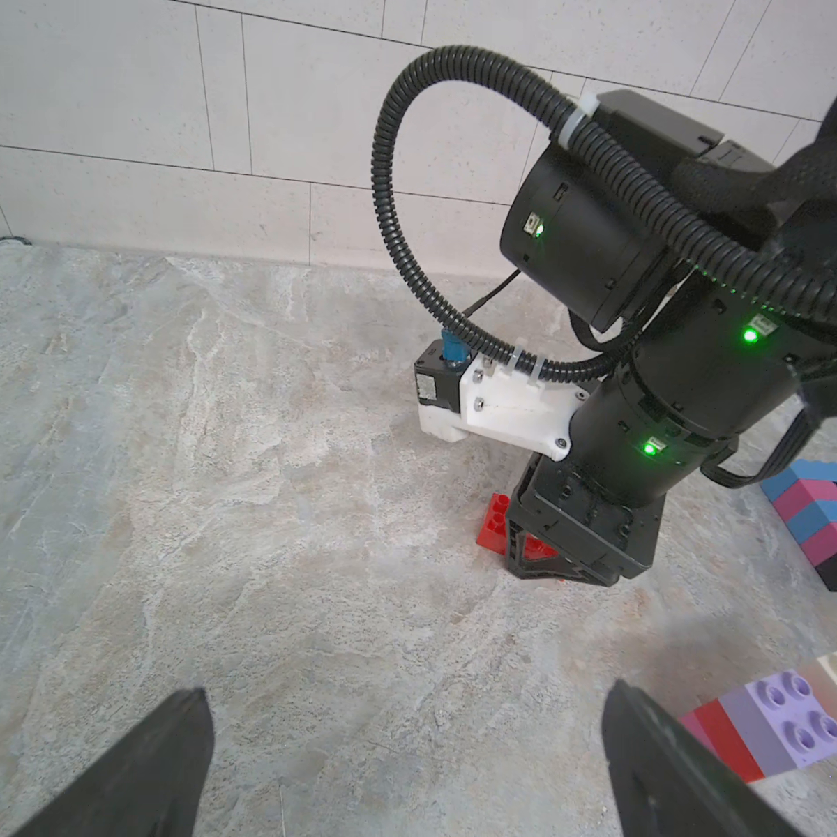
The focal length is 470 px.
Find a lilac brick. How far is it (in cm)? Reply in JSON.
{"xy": [788, 730], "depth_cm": 20.0}
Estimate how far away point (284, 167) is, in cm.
46.7
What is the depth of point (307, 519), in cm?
30.2
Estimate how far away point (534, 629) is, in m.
0.278
